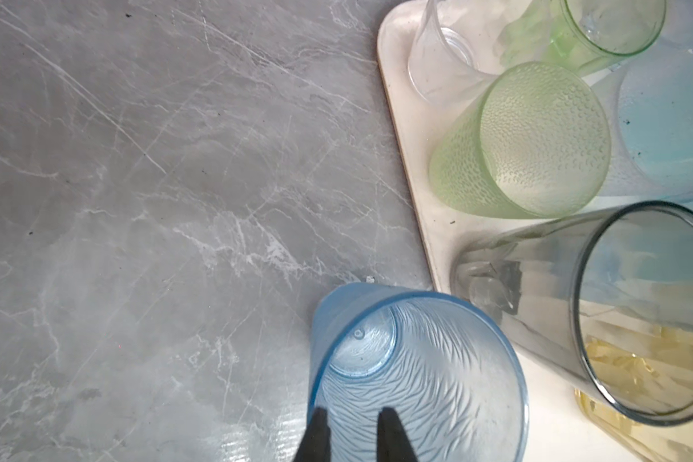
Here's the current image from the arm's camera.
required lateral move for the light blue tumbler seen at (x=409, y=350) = right
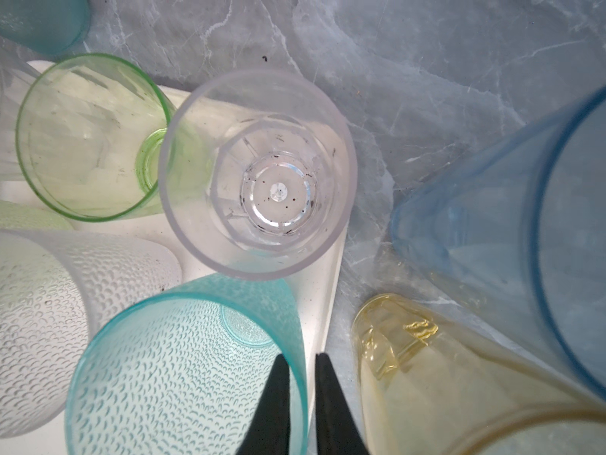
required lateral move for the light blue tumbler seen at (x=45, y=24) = left
